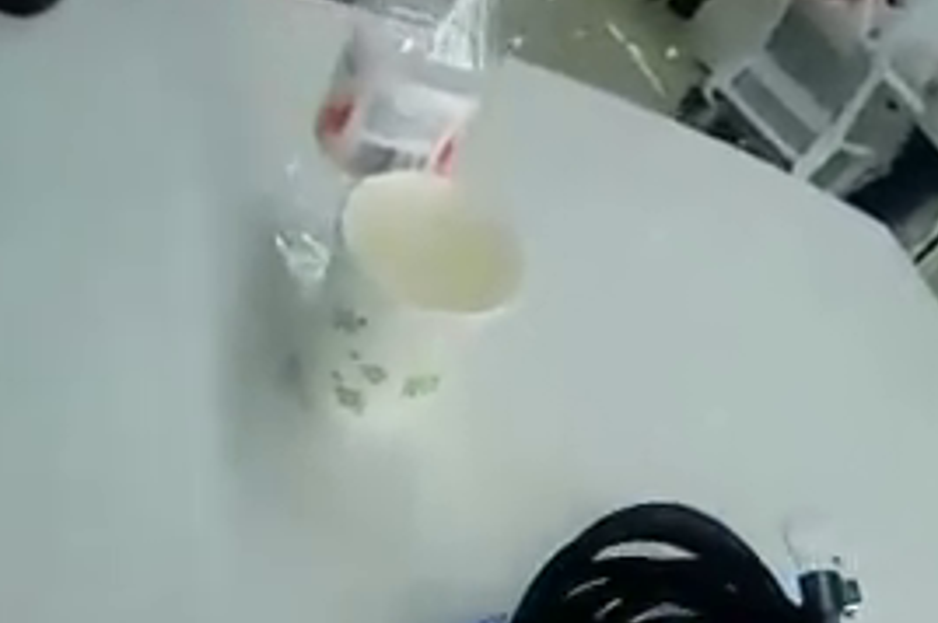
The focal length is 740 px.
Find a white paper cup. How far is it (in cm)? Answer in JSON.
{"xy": [425, 267], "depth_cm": 23.8}
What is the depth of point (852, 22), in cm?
214.2
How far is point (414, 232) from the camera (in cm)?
24.5
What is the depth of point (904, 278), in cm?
83.7
